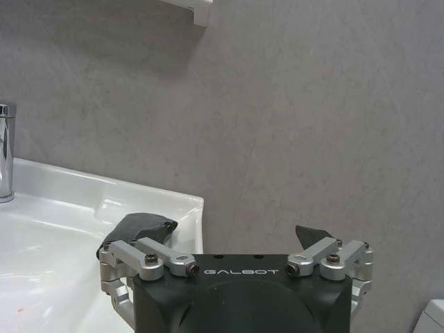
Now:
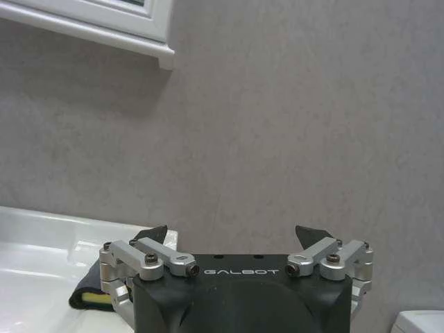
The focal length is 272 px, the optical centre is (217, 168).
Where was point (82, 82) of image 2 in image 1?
[114, 36]
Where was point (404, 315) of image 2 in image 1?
[436, 303]
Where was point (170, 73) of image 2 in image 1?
[204, 30]
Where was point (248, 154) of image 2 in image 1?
[281, 122]
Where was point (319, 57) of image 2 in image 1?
[367, 18]
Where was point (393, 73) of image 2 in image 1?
out of view
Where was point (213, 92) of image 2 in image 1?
[248, 53]
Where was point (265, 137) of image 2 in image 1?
[300, 105]
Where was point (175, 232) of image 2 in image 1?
[201, 199]
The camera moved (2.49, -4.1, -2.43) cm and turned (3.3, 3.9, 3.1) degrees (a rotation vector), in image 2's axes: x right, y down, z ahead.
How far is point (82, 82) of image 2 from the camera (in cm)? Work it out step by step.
In image 1: (114, 36)
Lens distortion: small
Corrected for the turn = (114, 36) rotated by (-3.3, -3.9, -3.1) degrees = (89, 58)
Shift in y = 58 - 82 = -24 px
Pixels from centre = 58 - 168 = -110 px
Depth = (focal length * move down - pixels from centre * move ahead) / shift = (272 * (-4.1) - (-110) * (-2.43)) / (-24) = (-1115.2 - 267.3) / (-24) = -1382.5 / (-24) = 57.6 cm
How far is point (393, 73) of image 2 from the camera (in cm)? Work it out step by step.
In image 1: out of view, so can't triangulate
Depth: about 67.7 cm
